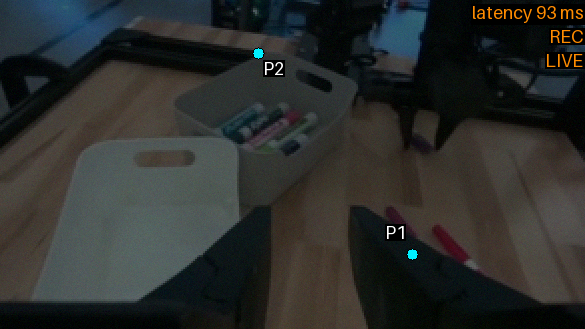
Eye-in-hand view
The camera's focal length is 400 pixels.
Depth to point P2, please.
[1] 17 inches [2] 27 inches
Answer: [2]
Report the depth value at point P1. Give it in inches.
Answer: 3 inches
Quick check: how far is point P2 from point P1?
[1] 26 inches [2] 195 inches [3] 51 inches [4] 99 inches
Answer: [1]
